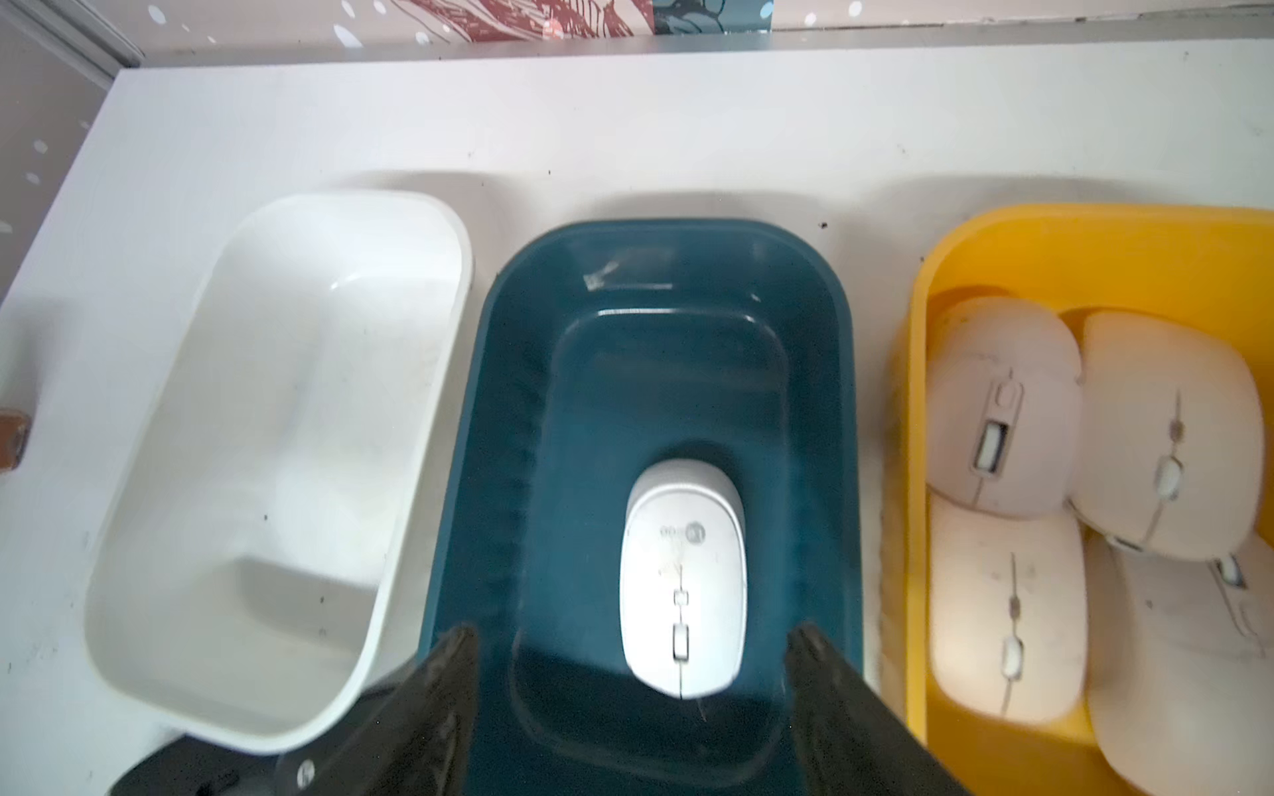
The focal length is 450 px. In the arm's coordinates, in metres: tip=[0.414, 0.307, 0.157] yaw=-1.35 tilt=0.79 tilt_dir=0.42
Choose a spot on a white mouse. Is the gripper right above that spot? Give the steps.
White mouse: at (682, 579)
Where the gripper would land: (683, 594)
Offset right in the picture ≈ -0.001 m
Offset up in the picture ≈ 0.006 m
Picture right, in the arm's axes = (cos(yaw), sin(yaw)) = (cos(-1.35), sin(-1.35)) = (0.219, -0.976)
Picture up, in the arm's axes = (-sin(yaw), cos(yaw)) = (0.976, 0.219)
Move = offset right × picture right + offset up × picture up = -0.001 × (0.219, -0.976) + 0.006 × (0.976, 0.219) = (0.006, 0.002) m
New position = tip + move = (0.414, 0.307) + (0.006, 0.002) = (0.420, 0.309) m
Length of the move = √(0.006² + 0.002²) = 0.006 m
Lined up (within 0.02 m)? 0.006 < 0.02, so yes
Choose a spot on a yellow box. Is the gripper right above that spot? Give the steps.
Yellow box: at (1103, 241)
Where the gripper would land: (683, 594)
Offset right in the picture ≈ 0.178 m
Offset up in the picture ≈ 0.133 m
Picture right, in the arm's axes = (cos(yaw), sin(yaw)) = (cos(-1.35), sin(-1.35)) = (0.219, -0.976)
Picture up, in the arm's axes = (-sin(yaw), cos(yaw)) = (0.976, 0.219)
Move = offset right × picture right + offset up × picture up = 0.178 × (0.219, -0.976) + 0.133 × (0.976, 0.219) = (0.169, -0.145) m
New position = tip + move = (0.414, 0.307) + (0.169, -0.145) = (0.583, 0.162) m
Length of the move = √(0.169² + (-0.145)²) = 0.223 m
Lined up (within 0.02 m)? 0.223 ≥ 0.02, so no
